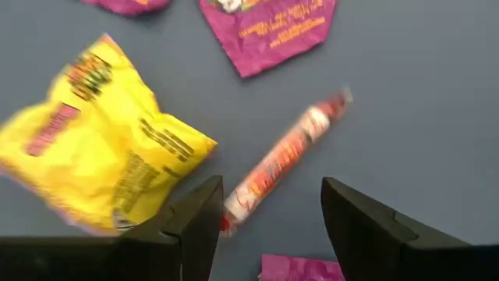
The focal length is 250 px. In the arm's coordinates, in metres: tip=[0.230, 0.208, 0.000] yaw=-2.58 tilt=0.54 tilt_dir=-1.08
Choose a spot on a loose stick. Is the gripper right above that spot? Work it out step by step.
Loose stick: at (284, 156)
Spot straight below the gripper: (274, 184)
Gap right in the image ≈ 0.005 m
Gap up in the image ≈ 0.013 m
Image right, in the arm's axes = (cos(yaw), sin(yaw)) = (cos(-2.58), sin(-2.58)) = (-0.846, -0.533)
Image up, in the arm's axes = (-sin(yaw), cos(yaw)) = (0.533, -0.846)
Move = gap right × image right + gap up × image up = 0.005 × (-0.846, -0.533) + 0.013 × (0.533, -0.846) = (0.003, -0.014) m
Goal = tip + move = (0.230, 0.208) + (0.003, -0.014) = (0.233, 0.194) m
Distance to move = √(0.003² + (-0.014)²) = 0.014 m
Lined up (within 0.02 m)? 0.014 < 0.02, so yes
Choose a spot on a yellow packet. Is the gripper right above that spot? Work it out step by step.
Yellow packet: at (101, 148)
Spot straight below the gripper: (274, 184)
Gap right in the image ≈ -0.073 m
Gap up in the image ≈ 0.014 m
Image right, in the arm's axes = (cos(yaw), sin(yaw)) = (cos(-2.58), sin(-2.58)) = (-0.846, -0.533)
Image up, in the arm's axes = (-sin(yaw), cos(yaw)) = (0.533, -0.846)
Move = gap right × image right + gap up × image up = -0.073 × (-0.846, -0.533) + 0.014 × (0.533, -0.846) = (0.069, 0.027) m
Goal = tip + move = (0.230, 0.208) + (0.069, 0.027) = (0.299, 0.235) m
Distance to move = √(0.069² + 0.027²) = 0.074 m
Lined up (within 0.02 m)? 0.074 ≥ 0.02, so no
